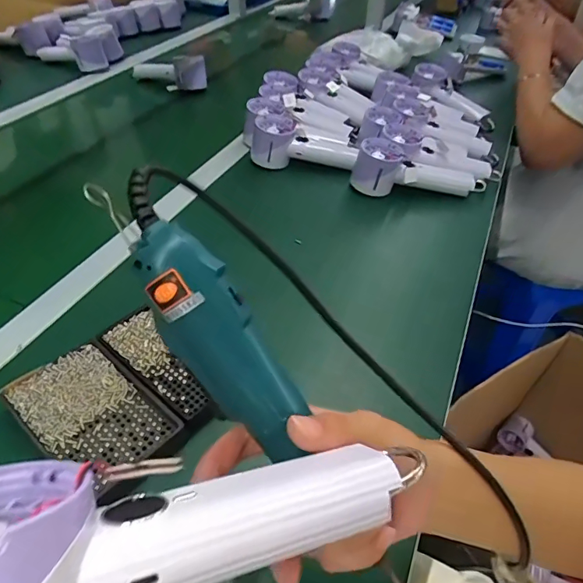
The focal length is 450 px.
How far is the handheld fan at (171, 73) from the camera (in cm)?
94.9
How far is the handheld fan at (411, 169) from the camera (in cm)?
69.6
